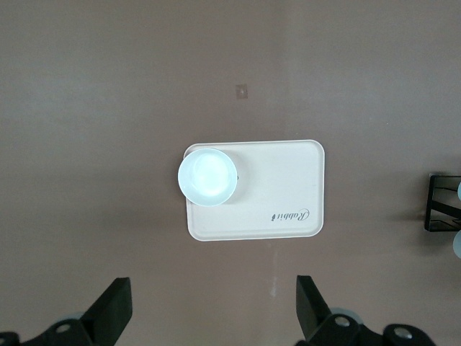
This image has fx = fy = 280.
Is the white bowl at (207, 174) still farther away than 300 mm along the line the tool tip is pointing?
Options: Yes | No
Yes
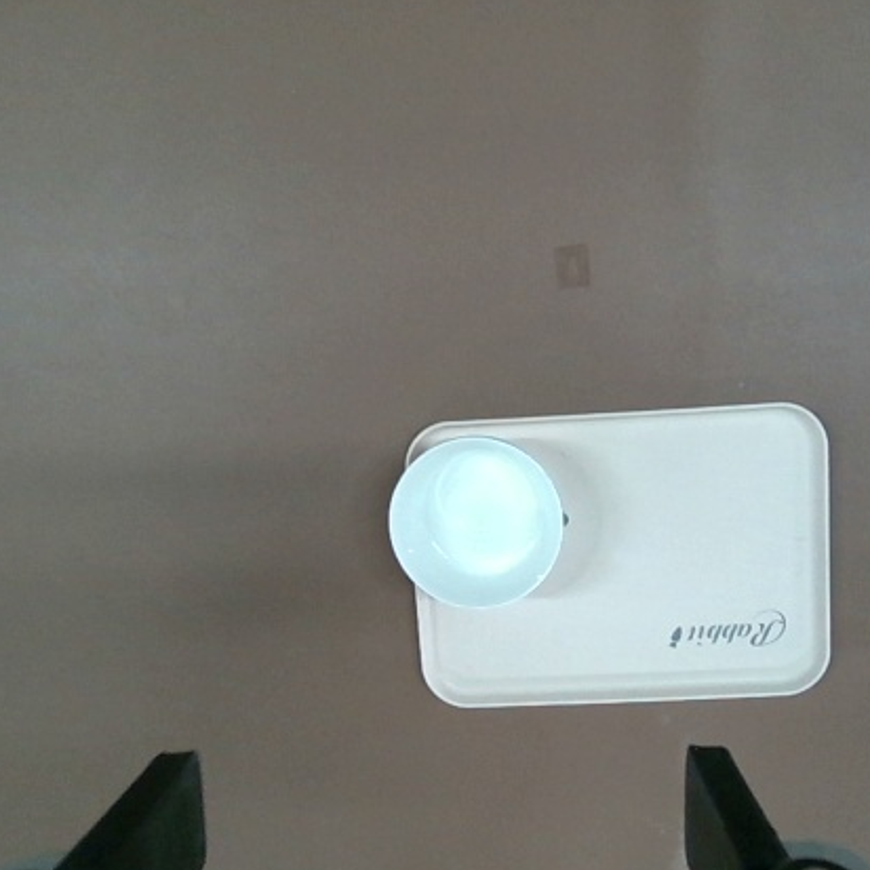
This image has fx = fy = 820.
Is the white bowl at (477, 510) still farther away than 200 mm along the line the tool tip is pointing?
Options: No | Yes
Yes
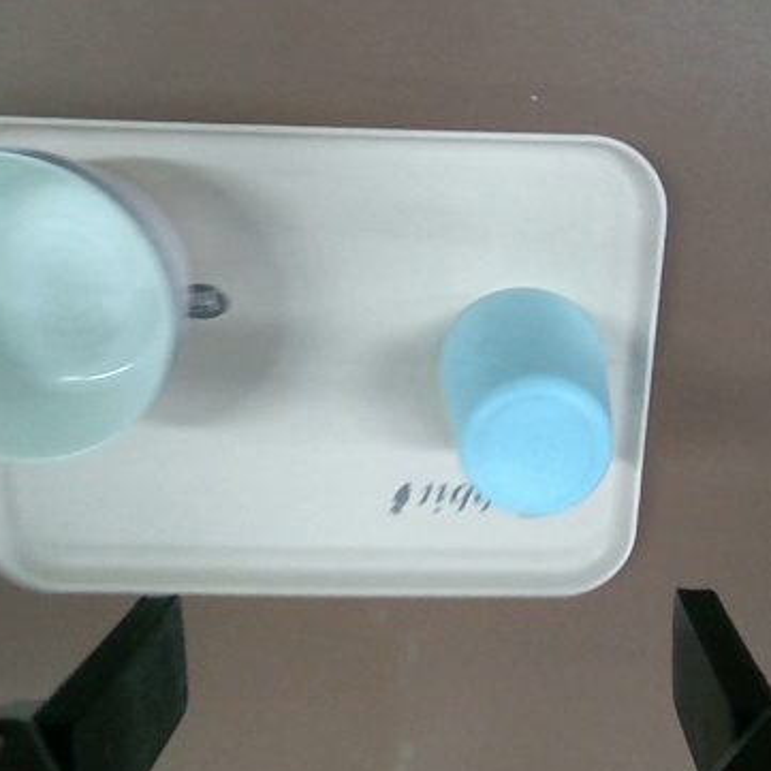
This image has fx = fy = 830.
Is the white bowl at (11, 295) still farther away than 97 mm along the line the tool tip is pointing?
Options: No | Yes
Yes
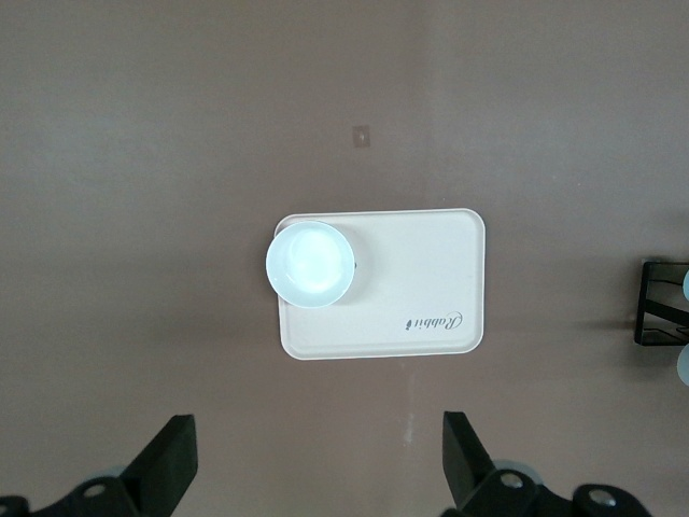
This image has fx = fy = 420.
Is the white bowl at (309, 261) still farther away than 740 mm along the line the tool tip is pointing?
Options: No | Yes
No
